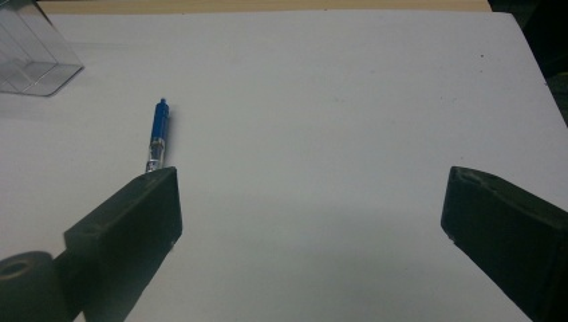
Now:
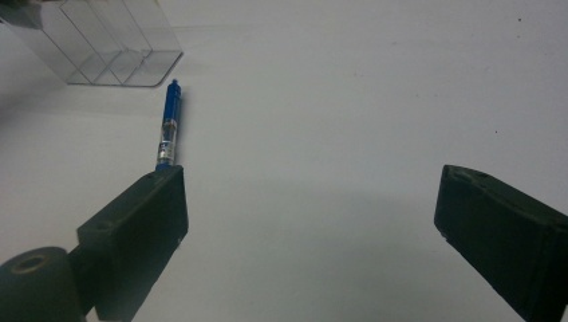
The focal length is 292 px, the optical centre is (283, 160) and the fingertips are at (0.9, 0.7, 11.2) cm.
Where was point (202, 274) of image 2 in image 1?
[189, 287]
